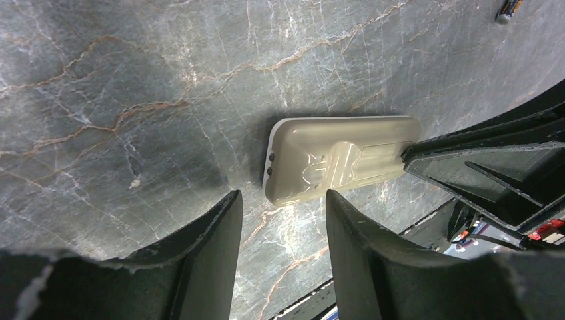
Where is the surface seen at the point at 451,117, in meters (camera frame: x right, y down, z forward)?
(0.158, -0.042, 0.276)

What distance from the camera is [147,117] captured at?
0.380ft

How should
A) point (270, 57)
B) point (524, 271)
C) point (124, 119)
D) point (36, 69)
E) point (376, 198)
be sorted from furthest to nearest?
point (376, 198)
point (270, 57)
point (124, 119)
point (36, 69)
point (524, 271)

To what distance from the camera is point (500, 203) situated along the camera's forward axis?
0.19m

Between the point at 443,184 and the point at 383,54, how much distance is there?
9.3cm

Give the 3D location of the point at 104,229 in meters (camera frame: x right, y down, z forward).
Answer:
(-0.080, 0.030, 0.125)

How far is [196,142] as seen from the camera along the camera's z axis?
0.437 feet

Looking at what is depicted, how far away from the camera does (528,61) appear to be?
33.1 cm

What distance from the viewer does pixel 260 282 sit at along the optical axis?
8.18 inches

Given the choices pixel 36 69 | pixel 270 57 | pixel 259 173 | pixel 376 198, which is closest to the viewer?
pixel 36 69

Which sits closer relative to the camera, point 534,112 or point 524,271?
point 524,271

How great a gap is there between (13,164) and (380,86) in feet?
0.62

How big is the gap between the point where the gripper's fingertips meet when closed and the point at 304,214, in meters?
0.06

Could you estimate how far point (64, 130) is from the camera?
10.2 centimetres

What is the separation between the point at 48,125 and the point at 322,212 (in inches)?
6.62

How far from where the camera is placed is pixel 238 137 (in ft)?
0.48

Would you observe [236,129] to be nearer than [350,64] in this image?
Yes

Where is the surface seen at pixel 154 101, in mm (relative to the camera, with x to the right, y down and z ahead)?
(-53, -24, 115)

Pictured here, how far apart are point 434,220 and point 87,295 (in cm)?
40.2

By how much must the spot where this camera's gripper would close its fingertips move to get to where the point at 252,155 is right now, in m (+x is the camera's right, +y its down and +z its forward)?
(-0.016, -0.021, 0.006)

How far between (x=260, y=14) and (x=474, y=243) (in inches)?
22.46

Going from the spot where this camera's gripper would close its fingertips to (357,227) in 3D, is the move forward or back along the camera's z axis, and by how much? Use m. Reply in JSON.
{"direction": "back", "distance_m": 0.055}

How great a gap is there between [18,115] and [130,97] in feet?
0.11

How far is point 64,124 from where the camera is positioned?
3.97 inches

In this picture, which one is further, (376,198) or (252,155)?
(376,198)

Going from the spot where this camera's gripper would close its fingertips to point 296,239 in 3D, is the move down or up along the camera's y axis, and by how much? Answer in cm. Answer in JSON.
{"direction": "down", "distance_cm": 3.9}

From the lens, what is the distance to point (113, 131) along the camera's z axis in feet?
0.36
